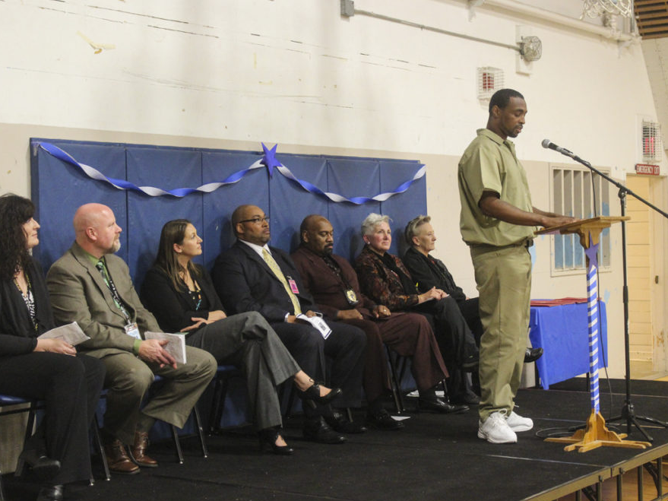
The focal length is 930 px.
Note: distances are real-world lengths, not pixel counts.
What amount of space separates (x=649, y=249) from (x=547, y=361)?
3.80 m

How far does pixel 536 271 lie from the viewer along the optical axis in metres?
7.66

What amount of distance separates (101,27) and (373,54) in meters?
2.19

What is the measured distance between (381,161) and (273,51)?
111cm

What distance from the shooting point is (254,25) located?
5453mm

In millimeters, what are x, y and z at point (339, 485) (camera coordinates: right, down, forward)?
(21, 912, 3608)

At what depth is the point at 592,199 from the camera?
8508mm

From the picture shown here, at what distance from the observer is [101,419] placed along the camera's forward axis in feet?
14.7

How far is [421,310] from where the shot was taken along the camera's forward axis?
562 cm

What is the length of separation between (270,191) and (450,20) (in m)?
2.44

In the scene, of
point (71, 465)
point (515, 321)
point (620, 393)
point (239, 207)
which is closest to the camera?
point (71, 465)

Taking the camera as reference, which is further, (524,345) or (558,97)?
(558,97)

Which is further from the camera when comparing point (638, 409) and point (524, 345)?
point (638, 409)

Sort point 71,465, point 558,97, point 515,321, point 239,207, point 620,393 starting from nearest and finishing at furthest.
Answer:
1. point 71,465
2. point 515,321
3. point 239,207
4. point 620,393
5. point 558,97

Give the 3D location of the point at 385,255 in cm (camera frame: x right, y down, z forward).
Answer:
(32, 3, 580)

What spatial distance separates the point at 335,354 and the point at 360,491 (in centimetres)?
138

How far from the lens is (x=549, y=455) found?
4068mm

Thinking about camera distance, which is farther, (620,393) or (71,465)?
(620,393)

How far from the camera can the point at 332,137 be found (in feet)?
19.6

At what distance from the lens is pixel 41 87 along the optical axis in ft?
14.4

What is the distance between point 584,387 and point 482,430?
241 centimetres

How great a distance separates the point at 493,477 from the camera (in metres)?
3.69

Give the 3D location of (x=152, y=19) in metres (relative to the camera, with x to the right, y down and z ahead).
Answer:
(-0.96, -1.22, 4.91)
